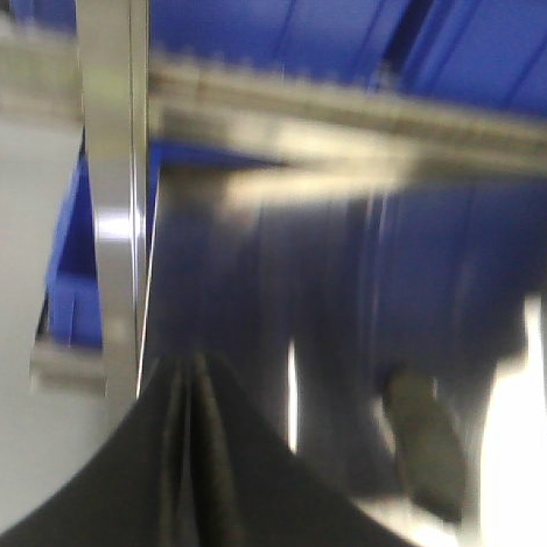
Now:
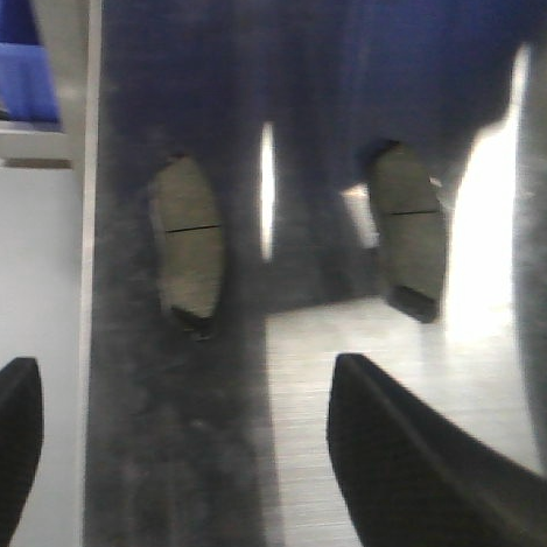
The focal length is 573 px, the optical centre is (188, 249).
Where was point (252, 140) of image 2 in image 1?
[282, 358]
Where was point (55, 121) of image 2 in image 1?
[100, 347]
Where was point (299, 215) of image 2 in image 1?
[322, 423]
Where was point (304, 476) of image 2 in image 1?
out of view
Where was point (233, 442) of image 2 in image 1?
out of view
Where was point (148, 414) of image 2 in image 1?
out of view
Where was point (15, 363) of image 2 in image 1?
on the gripper
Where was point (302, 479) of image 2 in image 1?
out of view
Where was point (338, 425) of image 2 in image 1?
on the gripper
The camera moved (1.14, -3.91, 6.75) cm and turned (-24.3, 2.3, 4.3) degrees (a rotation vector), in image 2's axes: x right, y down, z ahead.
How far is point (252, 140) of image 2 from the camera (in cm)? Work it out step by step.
In image 1: (282, 358)
Lens distortion: small
With the camera's turn undone = (282, 358) rotated by (24.3, -2.3, -4.3) degrees = (258, 105)
Shift in y = 105 − 140 = -35 px
Pixels from centre = 105 − 249 = -144 px
Depth = (focal length × move down − pixels from centre × move ahead) / shift = (573 × (-3.91) − (-144) × 6.75) / (-35) = (-2240.43 − (-972)) / (-35) = -1268.43 / (-35) = 36.2 cm
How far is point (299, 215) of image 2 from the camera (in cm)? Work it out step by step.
In image 1: (322, 423)
Lens distortion: small
With the camera's turn undone = (322, 423) rotated by (24.3, -2.3, -4.3) degrees = (297, 165)
Shift in y = 165 − 215 = -50 px
Pixels from centre = 165 − 249 = -84 px
Depth = (focal length × move down − pixels from centre × move ahead) / shift = (573 × (-3.91) − (-84) × 6.75) / (-50) = (-2240.43 − (-567)) / (-50) = -1673.43 / (-50) = 33.5 cm
